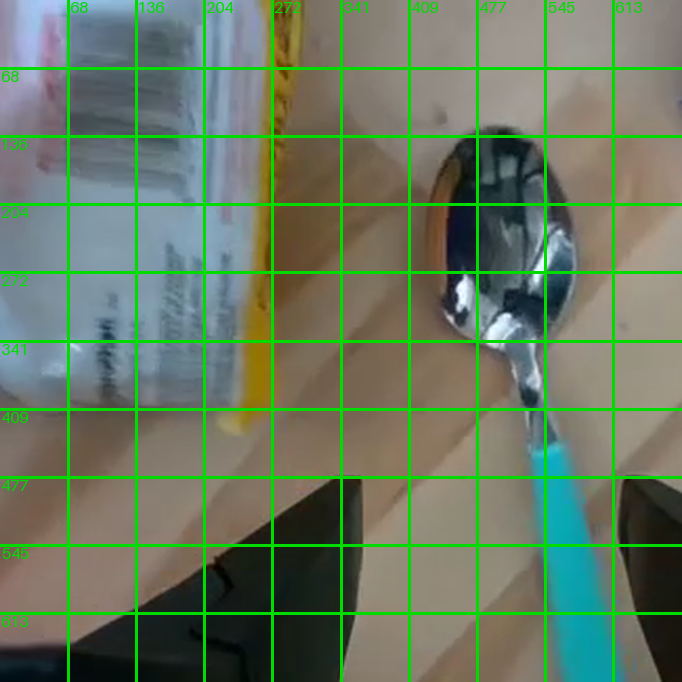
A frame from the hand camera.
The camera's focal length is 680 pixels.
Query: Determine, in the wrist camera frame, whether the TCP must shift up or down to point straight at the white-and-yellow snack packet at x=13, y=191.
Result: up
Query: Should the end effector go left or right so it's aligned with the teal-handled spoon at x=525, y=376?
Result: right
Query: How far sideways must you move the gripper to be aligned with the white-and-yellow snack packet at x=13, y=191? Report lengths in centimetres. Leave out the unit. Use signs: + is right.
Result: -8.3
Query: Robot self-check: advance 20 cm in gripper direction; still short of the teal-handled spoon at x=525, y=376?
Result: no
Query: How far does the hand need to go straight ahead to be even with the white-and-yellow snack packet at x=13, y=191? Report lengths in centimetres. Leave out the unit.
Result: 2.3
